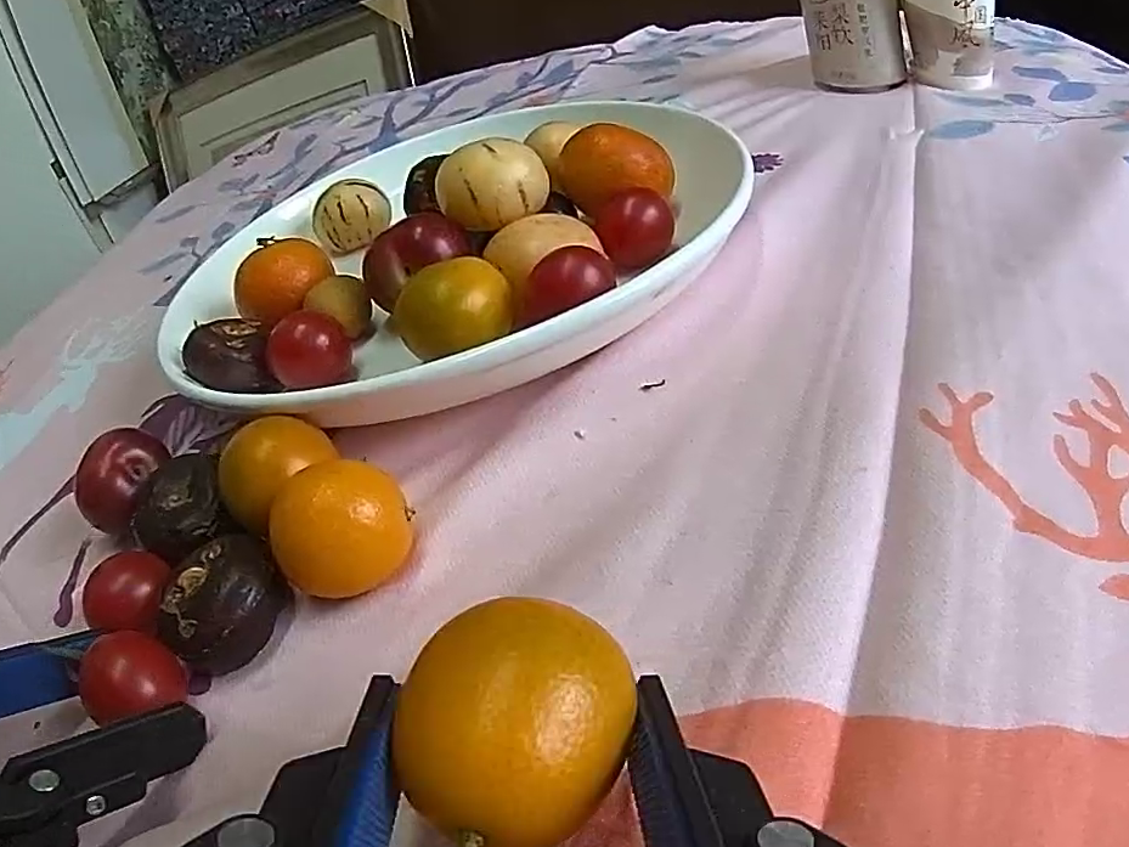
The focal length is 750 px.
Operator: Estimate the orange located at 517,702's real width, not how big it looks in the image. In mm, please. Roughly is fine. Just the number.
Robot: 39
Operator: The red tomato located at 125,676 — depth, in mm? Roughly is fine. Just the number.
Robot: 166
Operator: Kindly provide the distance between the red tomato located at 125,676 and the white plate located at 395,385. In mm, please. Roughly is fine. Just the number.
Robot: 106
